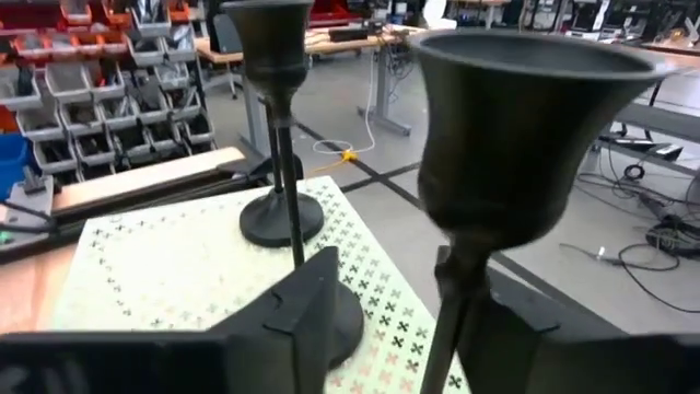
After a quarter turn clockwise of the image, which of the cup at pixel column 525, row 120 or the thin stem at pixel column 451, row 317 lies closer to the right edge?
The cup.
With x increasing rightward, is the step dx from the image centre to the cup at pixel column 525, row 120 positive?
Yes.
